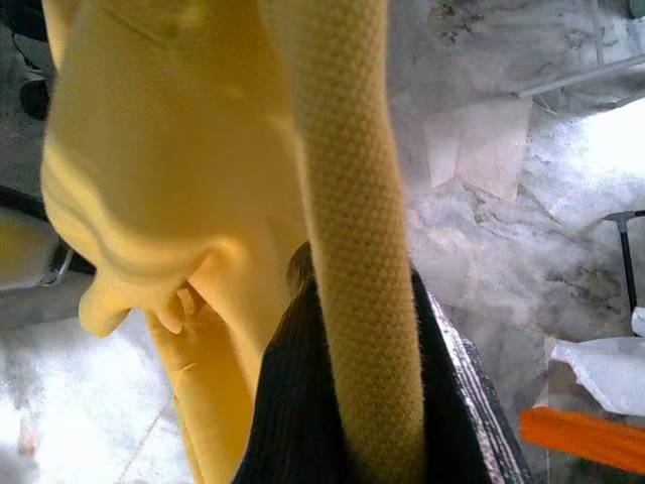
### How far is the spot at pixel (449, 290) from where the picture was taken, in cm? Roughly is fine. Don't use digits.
Ninety-four centimetres.

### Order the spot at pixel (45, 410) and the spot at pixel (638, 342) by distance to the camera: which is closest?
The spot at pixel (45, 410).

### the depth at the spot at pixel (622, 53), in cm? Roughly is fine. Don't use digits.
One hundred twenty-one centimetres.

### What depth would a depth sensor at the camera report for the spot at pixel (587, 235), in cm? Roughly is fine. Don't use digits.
One hundred eleven centimetres.

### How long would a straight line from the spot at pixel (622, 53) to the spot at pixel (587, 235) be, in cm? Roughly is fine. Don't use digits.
Fifty-eight centimetres.

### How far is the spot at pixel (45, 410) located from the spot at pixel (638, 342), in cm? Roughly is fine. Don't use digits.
One hundred eight centimetres.

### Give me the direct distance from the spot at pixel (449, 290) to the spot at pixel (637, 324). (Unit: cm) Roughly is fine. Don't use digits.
Thirty-six centimetres.

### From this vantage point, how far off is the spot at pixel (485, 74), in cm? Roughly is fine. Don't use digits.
One hundred three centimetres.

